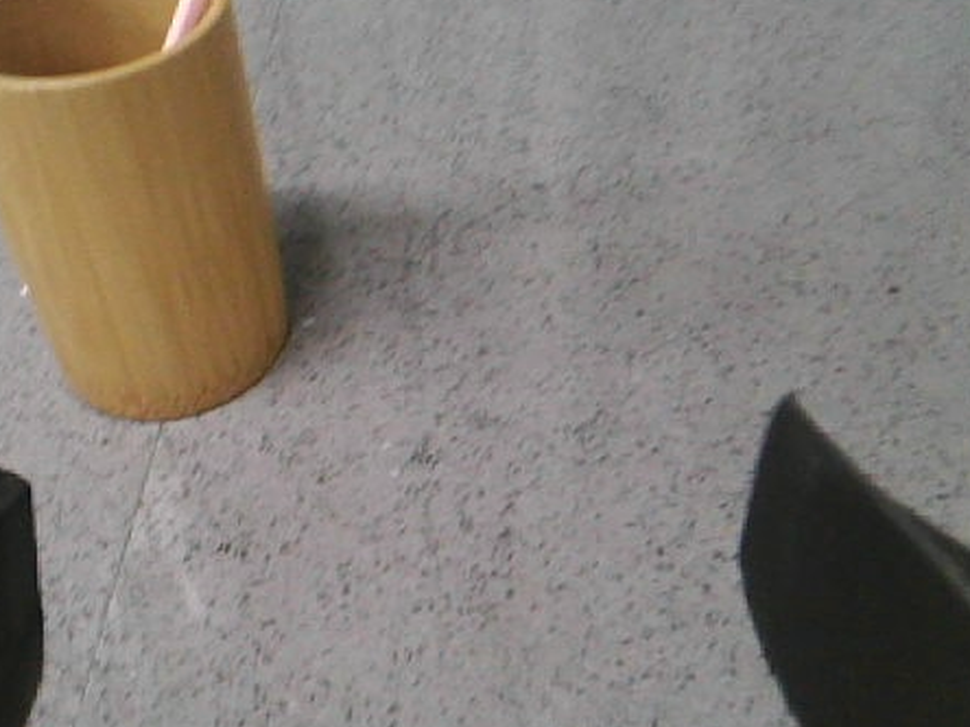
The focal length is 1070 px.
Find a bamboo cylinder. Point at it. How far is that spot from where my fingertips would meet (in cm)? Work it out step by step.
Where the fingertips would meet: at (389, 534), depth ≈ 11.7 cm
Bamboo cylinder: at (114, 145), depth ≈ 27.4 cm
Ahead = object depth − fingertip depth = 27.4 − 11.7 = 15.7 cm
Right of the fingertips ≈ -6.6 cm
Down from the fingertips ≈ -5.6 cm
Total distance = √(ahead² + right² + down²) = √(15.7² + (-6.6)² + (-5.6)²) = 17.9 cm
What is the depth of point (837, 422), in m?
0.323
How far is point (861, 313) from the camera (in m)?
0.354
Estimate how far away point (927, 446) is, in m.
0.314
